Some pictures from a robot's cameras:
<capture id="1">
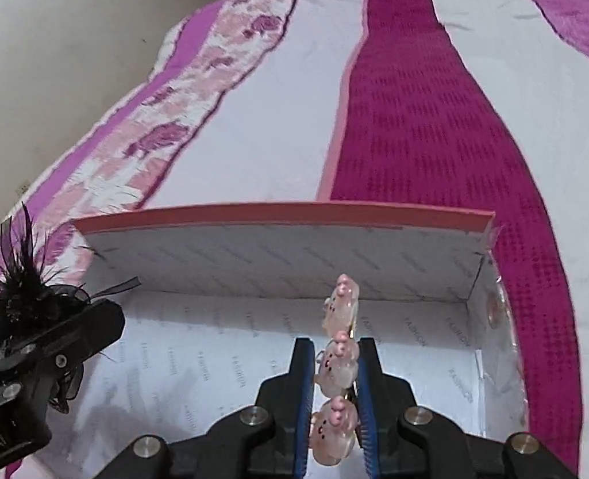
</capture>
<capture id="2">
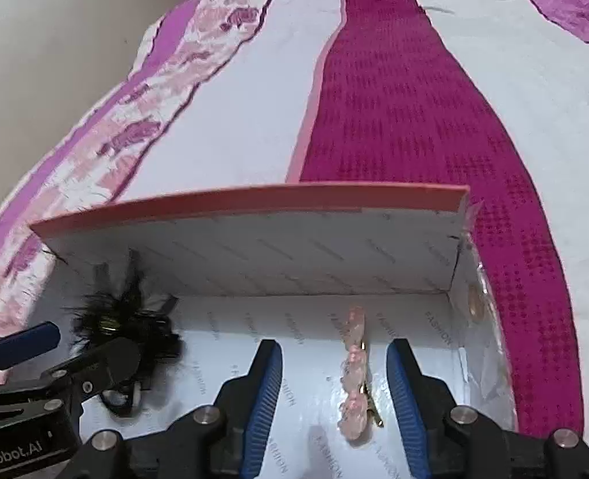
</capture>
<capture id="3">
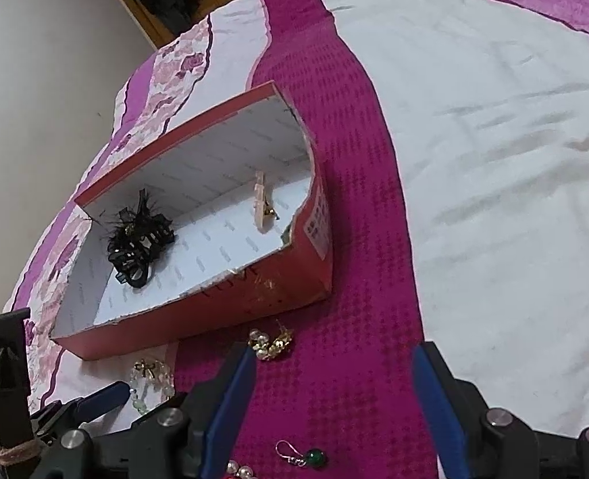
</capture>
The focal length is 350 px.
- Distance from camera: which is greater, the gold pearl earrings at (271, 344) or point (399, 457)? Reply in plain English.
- The gold pearl earrings at (271, 344) is the farther one.
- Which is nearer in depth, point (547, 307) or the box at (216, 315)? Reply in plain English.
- Point (547, 307), I think.
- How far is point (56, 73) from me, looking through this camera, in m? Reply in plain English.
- 1.780m, roughly.
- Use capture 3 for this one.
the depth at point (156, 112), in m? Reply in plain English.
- Its depth is about 0.858m.
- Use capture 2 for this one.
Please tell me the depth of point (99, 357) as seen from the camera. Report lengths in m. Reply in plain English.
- About 0.153m from the camera.
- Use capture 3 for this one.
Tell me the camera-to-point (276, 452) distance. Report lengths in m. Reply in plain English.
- It's roughly 0.157m from the lens.
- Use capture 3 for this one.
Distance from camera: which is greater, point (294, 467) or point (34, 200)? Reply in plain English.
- Point (34, 200) is more distant.
